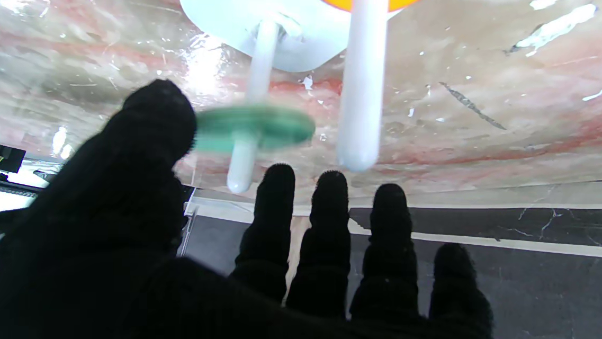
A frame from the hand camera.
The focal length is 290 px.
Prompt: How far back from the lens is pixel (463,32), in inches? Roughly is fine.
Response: 6 in, roughly.

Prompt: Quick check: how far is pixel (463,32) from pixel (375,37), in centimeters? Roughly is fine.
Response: Looks like 12 cm.

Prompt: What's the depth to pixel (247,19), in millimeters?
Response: Maybe 159 mm.

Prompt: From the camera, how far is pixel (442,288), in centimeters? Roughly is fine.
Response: I'd estimate 12 cm.

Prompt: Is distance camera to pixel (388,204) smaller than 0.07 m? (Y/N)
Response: N

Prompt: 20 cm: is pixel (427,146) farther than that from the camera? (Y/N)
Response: Y

